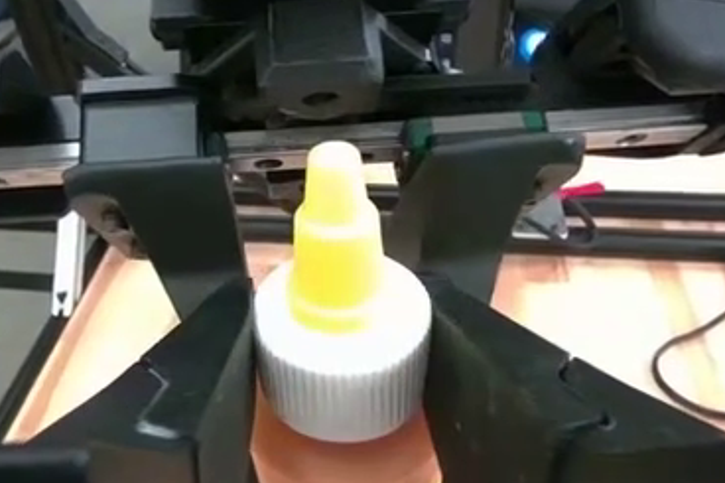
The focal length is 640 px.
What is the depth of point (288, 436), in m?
0.096
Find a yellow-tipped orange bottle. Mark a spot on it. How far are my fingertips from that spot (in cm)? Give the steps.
Where the fingertips would meet: at (349, 311), depth ≈ 10.9 cm
Yellow-tipped orange bottle: at (339, 444), depth ≈ 9.3 cm
Ahead = object depth - fingertip depth = 9.3 - 10.9 = -1.6 cm
Right of the fingertips ≈ -0.3 cm
Down from the fingertips ≈ 1.7 cm
Total distance = √(ahead² + right² + down²) = √((-1.6)² + (-0.3)² + 1.7²) = 2.4 cm
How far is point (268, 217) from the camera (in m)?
0.637
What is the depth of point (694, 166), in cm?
64.6
